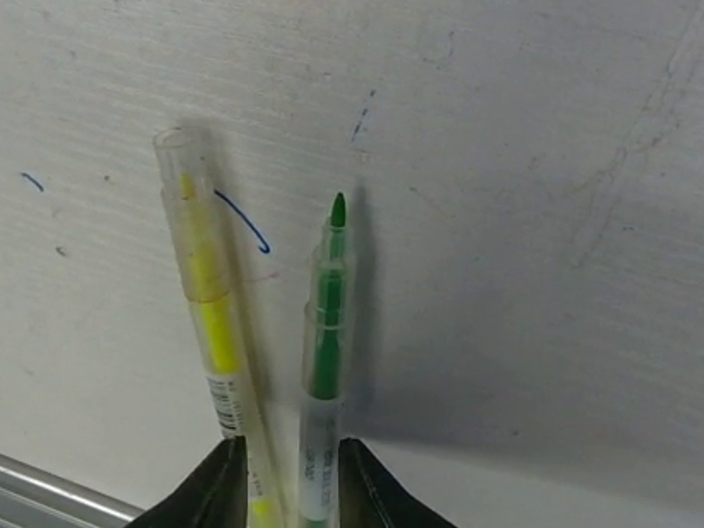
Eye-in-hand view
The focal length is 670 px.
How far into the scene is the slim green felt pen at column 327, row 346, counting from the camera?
About 13.2 cm
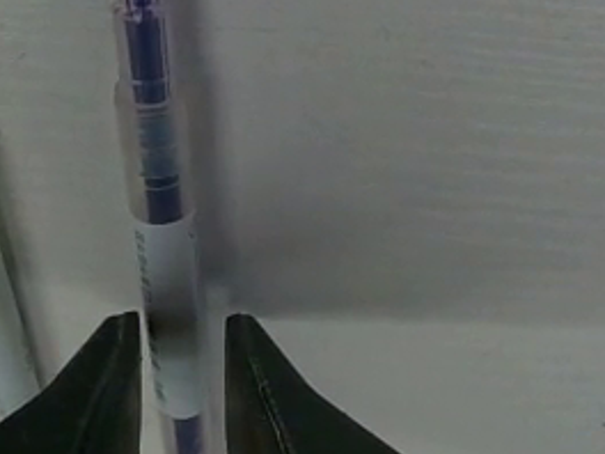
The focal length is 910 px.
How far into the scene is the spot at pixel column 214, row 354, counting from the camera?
About 16.3 cm
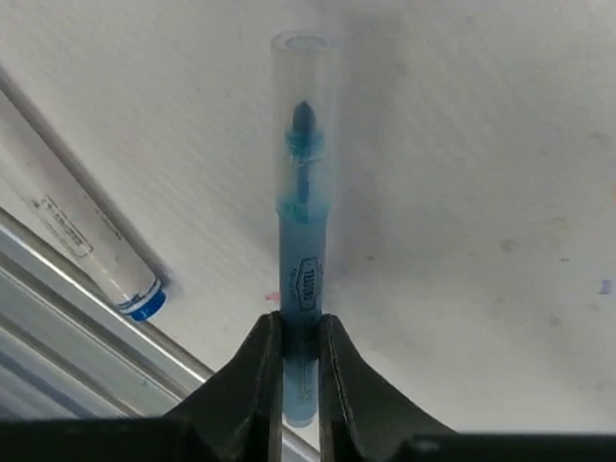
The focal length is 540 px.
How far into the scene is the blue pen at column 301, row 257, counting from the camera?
About 12.5 cm
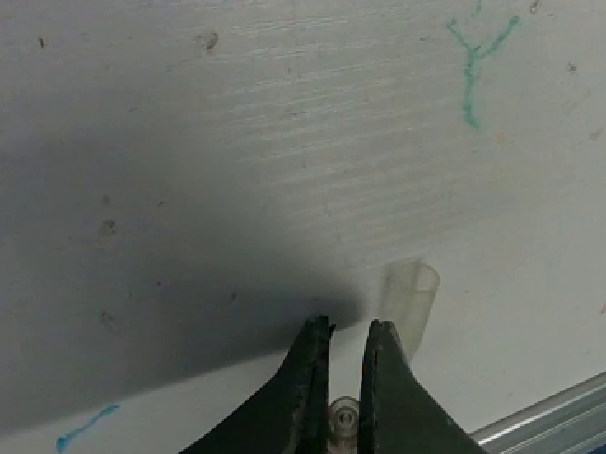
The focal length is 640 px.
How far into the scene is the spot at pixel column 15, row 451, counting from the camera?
About 14.0 cm
